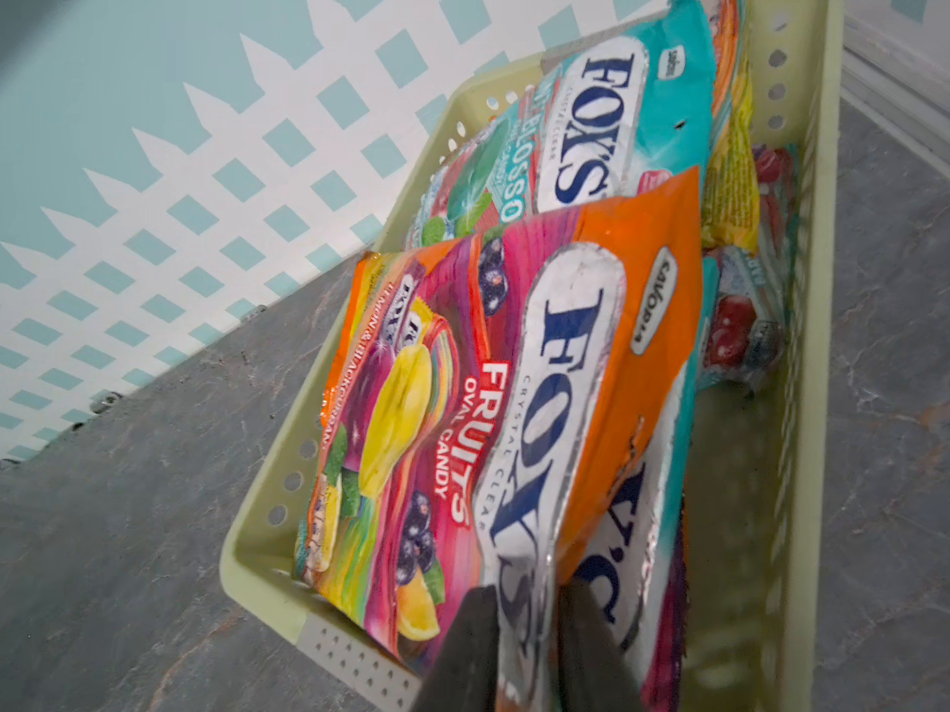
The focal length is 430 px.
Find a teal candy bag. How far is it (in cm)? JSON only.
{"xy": [611, 124], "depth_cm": 16.1}
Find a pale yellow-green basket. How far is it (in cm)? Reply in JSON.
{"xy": [757, 443], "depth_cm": 18.6}
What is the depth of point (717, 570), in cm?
17.3
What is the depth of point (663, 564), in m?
0.093
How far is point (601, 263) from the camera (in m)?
0.104
